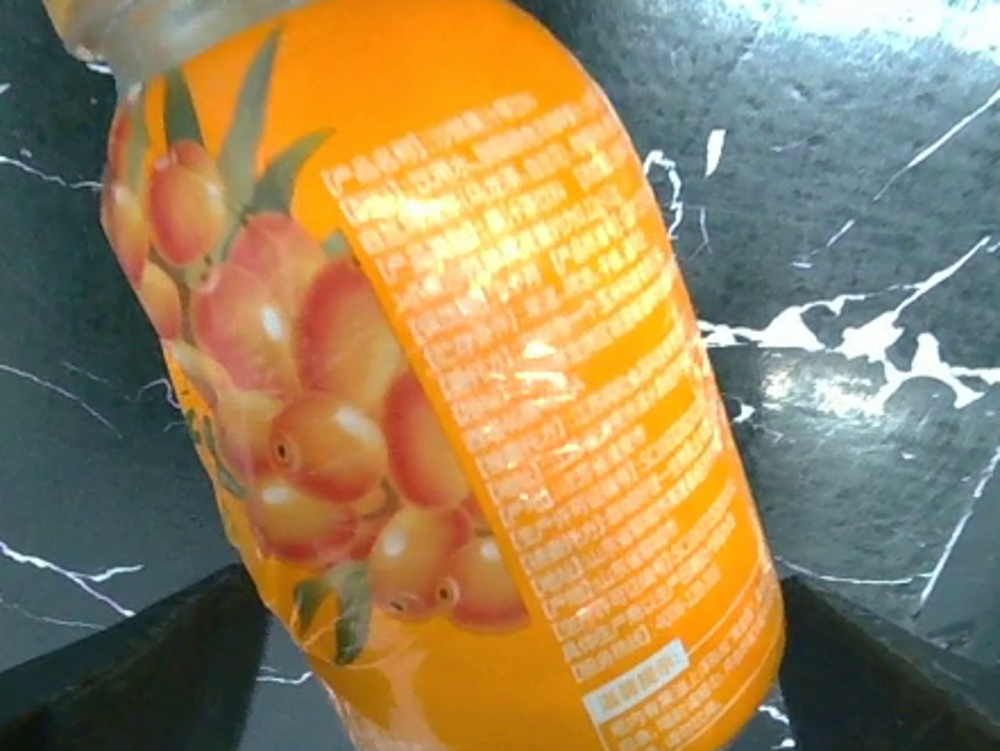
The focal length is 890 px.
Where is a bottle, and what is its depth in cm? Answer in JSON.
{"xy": [382, 221], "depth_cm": 7.9}
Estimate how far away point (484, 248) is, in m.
0.081
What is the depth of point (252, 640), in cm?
12.8
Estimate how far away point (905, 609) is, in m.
0.168
